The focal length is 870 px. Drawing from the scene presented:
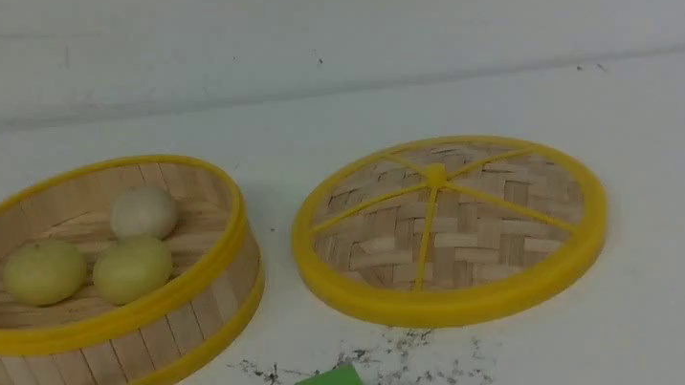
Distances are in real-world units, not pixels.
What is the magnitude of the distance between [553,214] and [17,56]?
58.6 centimetres

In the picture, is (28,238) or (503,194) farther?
(28,238)

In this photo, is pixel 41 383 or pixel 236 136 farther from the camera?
pixel 236 136

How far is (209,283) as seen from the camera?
0.538 meters

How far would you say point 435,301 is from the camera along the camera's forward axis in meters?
0.532

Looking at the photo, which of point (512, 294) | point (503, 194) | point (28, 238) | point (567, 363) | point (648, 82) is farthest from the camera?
point (648, 82)

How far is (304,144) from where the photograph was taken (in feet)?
2.595

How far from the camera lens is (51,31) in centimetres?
86.7

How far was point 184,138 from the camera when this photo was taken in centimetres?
85.2

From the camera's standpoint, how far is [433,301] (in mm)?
533

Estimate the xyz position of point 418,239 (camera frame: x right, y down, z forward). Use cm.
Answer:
(5.0, 3.1, 57.4)

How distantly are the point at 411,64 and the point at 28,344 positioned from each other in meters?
0.473

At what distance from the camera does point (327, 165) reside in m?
0.749

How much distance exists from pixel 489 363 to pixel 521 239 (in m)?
0.096

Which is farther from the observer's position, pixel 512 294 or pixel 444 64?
pixel 444 64

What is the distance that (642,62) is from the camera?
808 mm

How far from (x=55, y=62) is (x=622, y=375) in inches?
25.57

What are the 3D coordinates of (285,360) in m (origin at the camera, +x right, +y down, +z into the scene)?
(-0.036, 0.106, 0.538)

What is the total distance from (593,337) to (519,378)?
53 mm

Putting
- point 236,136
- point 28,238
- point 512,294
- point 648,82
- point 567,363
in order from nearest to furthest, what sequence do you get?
1. point 567,363
2. point 512,294
3. point 28,238
4. point 648,82
5. point 236,136

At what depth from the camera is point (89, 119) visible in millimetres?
926

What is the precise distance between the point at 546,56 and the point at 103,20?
16.78 inches

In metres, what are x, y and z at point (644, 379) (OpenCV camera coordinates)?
(0.162, 0.101, 0.472)
